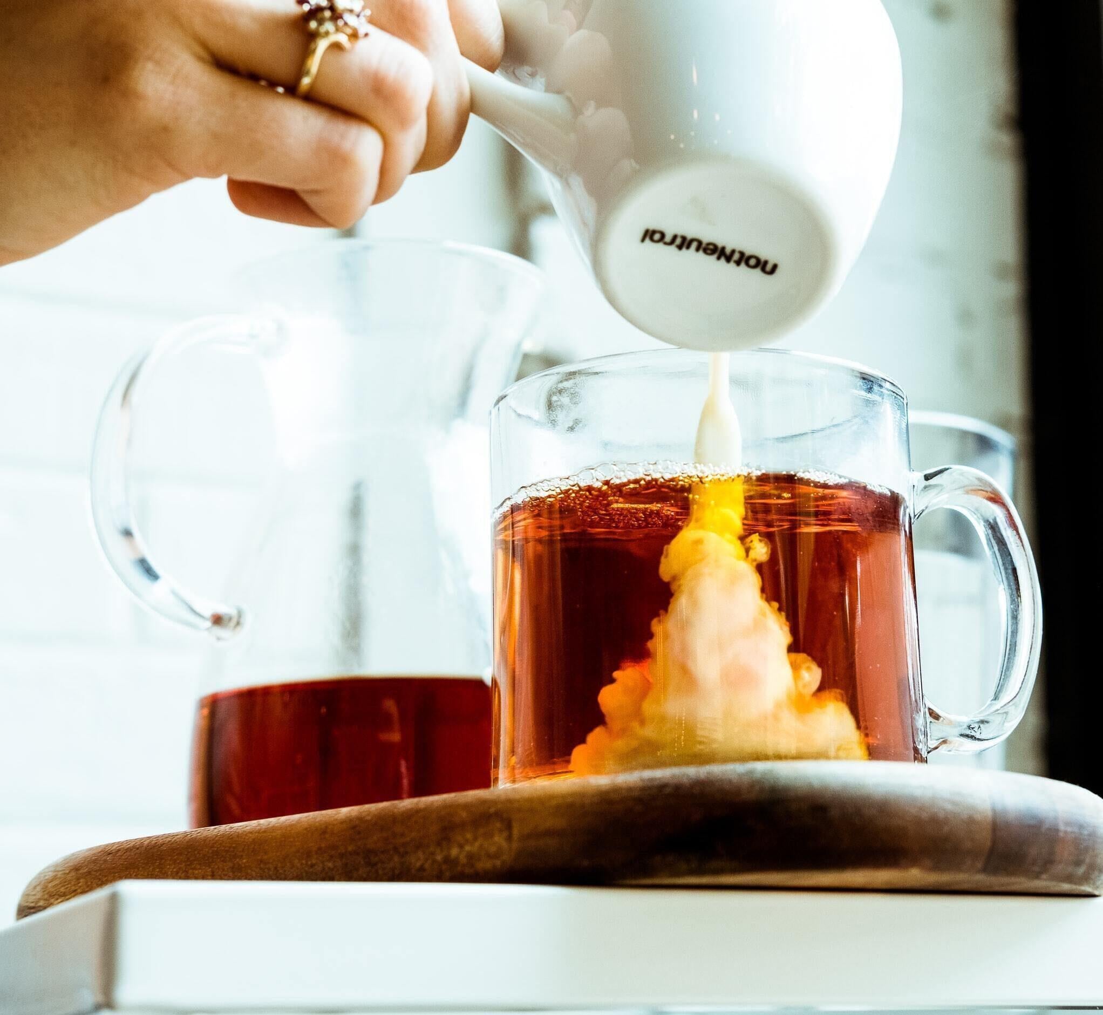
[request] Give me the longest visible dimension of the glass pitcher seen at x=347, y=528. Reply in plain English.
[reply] Lengthwise, the glass pitcher seen at x=347, y=528 comes in at around 145 mm.
